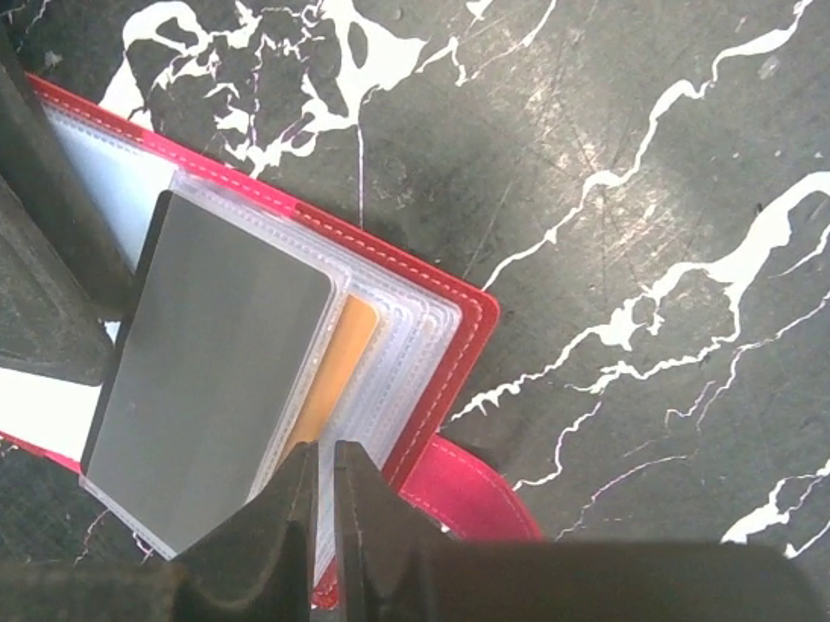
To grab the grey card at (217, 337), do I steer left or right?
Left.
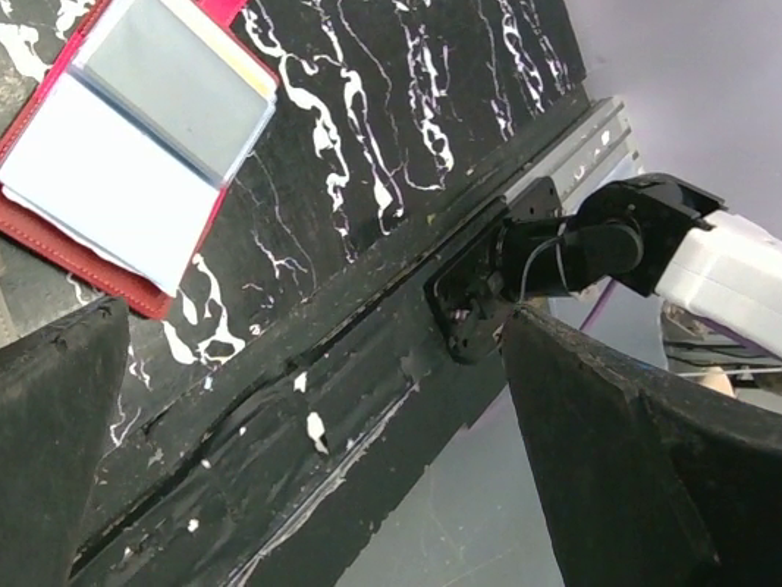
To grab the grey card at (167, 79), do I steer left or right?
Left.
